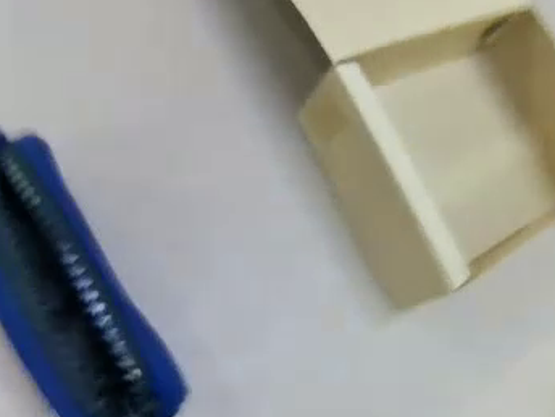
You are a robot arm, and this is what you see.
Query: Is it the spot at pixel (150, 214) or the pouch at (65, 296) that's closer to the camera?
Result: The pouch at (65, 296).
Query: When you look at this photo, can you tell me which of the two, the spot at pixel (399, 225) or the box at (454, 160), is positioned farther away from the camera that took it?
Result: The box at (454, 160).
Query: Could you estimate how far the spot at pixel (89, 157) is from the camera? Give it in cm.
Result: ~42.5cm.
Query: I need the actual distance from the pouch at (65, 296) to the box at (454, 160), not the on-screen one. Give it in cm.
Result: ~37.4cm.
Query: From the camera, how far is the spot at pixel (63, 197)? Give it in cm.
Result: ~33.5cm.
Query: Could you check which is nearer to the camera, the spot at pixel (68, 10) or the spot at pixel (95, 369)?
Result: The spot at pixel (95, 369).
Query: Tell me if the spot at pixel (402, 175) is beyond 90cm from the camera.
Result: No.
